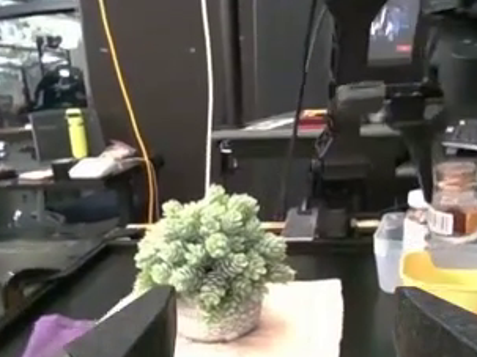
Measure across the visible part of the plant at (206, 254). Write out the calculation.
Actual size: about 12.7 cm
Edges: (138, 285), (263, 230)
Size in pixels = sqrt((263 - 138)^2 + (285 - 230)^2) = 137 px
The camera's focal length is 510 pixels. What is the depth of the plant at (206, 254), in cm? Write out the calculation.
Depth = focal length * actual size / size in pixels = 510 * 12.7 / 137 = 47.3 cm
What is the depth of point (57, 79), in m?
3.432
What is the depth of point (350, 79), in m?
0.647
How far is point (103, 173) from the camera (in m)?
2.185
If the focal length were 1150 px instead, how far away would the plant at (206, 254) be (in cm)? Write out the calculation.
Depth = focal length * actual size / size in pixels = 1150 * 12.7 / 137 = 106.6 cm
